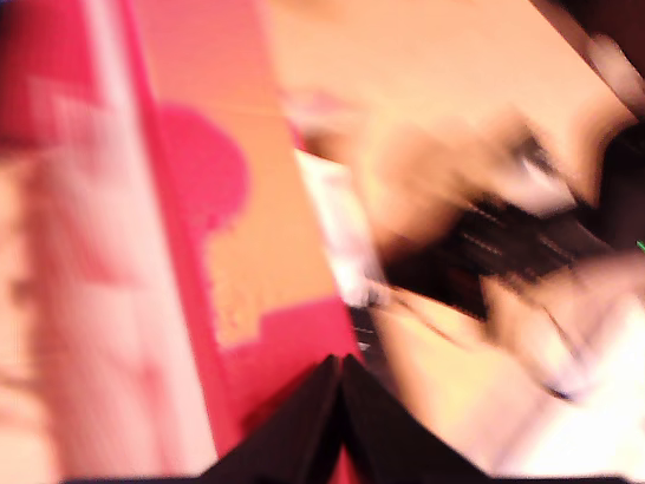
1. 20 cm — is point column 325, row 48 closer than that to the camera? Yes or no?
No.
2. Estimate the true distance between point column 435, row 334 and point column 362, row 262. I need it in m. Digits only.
0.086
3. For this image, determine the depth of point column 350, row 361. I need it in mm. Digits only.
124
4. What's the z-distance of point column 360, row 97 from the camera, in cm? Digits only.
44.7
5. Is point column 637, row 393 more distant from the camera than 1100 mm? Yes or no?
No.
